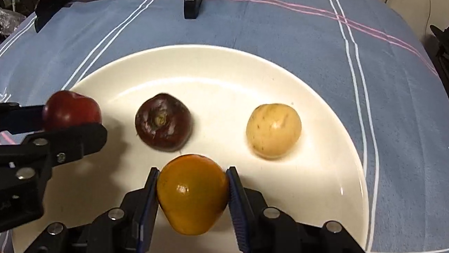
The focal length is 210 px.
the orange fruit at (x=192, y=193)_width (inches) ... 1.5
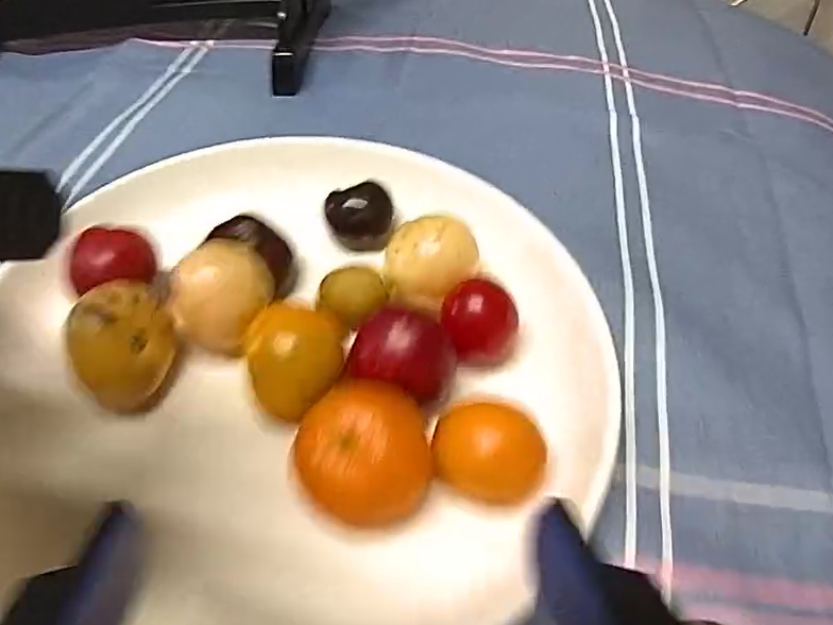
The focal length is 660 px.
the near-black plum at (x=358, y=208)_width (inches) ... 1.2
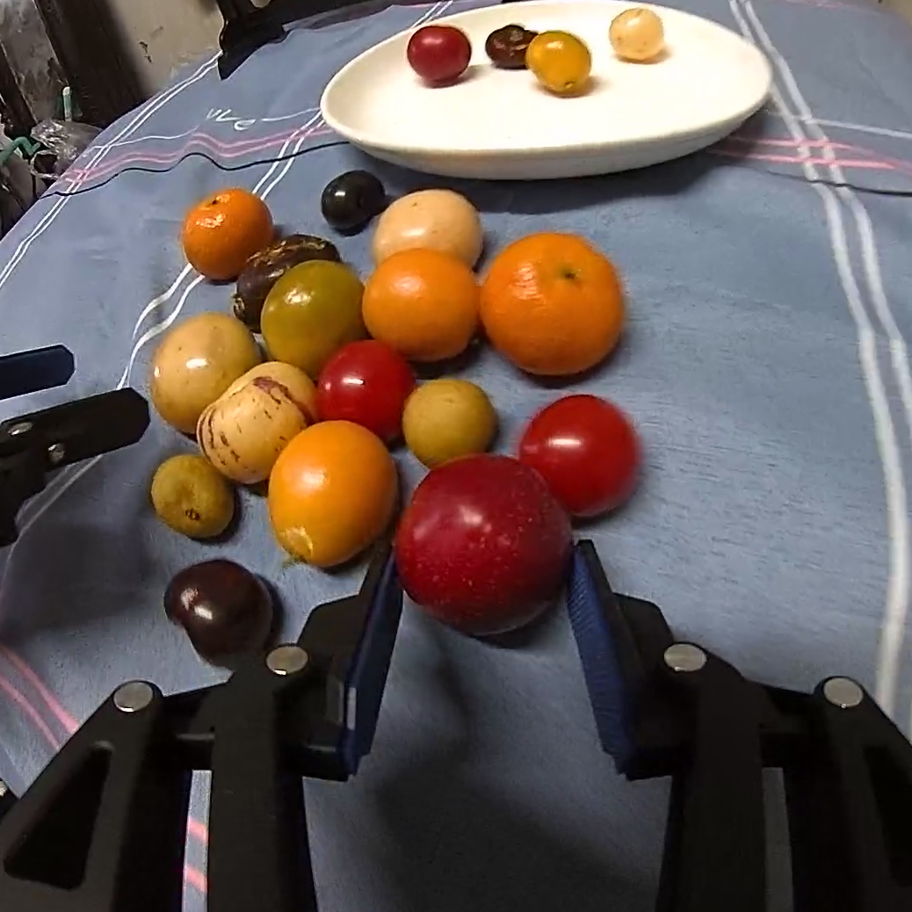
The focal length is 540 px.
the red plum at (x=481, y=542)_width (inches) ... 1.4
